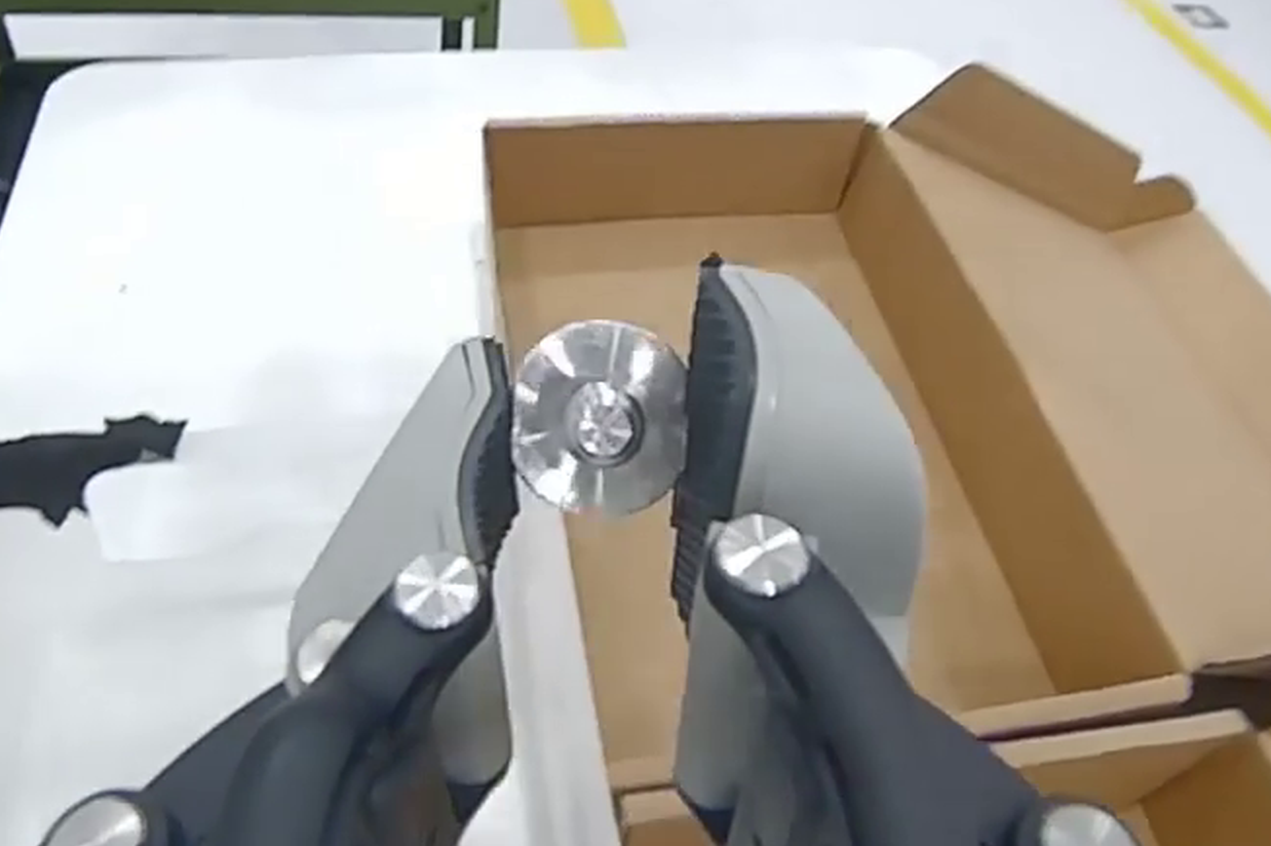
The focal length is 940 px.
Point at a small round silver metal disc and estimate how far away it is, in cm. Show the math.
Position in the image: (599, 422)
Endpoints: (598, 320), (598, 511)
Span in pixels = 511 - 320 = 191 px
True span ≈ 2.7 cm
Depth = focal length * true span / span in pixels = 940 * 2.7 / 191 = 13.3 cm
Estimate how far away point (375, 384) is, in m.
0.441
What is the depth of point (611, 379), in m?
0.131
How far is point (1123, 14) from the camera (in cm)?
226.4
